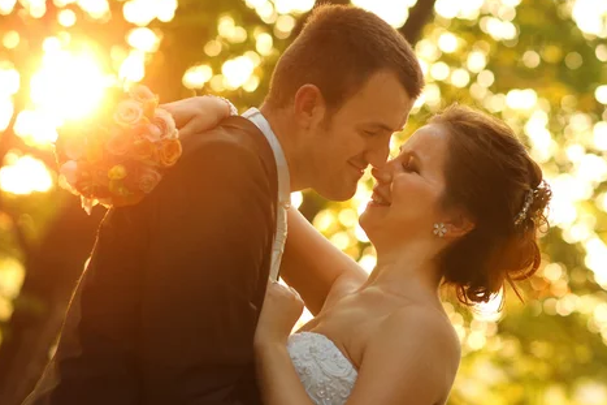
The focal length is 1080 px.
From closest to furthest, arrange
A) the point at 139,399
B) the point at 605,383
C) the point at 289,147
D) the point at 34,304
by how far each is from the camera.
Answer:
the point at 139,399
the point at 289,147
the point at 34,304
the point at 605,383

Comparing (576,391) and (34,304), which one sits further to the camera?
(576,391)

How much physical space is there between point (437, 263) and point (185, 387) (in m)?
1.39

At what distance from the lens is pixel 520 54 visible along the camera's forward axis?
1192 cm

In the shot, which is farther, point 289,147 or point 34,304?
point 34,304

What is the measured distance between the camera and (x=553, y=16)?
11.9 m

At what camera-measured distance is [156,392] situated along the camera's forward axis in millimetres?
3296

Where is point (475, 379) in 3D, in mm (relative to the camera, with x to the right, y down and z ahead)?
(2733, 2816, 17105)

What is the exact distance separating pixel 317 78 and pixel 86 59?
393 cm

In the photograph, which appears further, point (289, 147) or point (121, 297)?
point (289, 147)

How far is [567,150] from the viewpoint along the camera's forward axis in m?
15.1

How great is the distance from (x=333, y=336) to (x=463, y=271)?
655mm

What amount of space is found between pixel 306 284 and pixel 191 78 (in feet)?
14.5

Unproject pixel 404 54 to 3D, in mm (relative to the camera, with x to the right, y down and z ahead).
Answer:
(402, -587, 4251)

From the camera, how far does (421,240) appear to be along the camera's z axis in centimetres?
426

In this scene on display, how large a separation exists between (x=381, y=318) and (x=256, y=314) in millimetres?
669

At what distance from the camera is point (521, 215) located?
174 inches

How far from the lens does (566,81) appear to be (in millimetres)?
11589

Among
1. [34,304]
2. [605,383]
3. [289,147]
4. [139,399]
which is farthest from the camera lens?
[605,383]

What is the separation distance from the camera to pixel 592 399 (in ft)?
56.5

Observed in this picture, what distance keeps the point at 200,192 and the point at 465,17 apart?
10042mm

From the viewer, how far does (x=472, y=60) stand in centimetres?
1297

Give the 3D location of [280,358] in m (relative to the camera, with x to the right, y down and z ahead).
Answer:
(-0.08, 0.53, 3.67)
